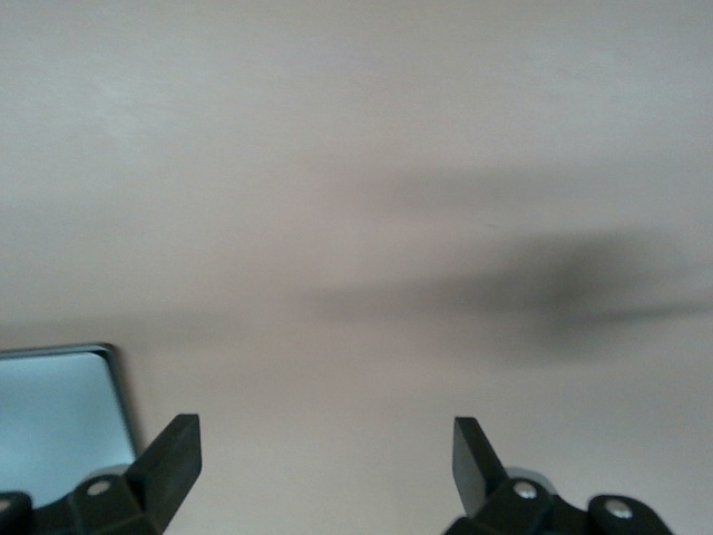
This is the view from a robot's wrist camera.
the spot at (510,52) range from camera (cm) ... 31.7
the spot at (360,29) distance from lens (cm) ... 30.6
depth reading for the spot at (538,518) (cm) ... 9.4
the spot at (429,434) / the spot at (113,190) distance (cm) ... 34.9
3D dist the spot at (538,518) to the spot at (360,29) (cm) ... 31.2
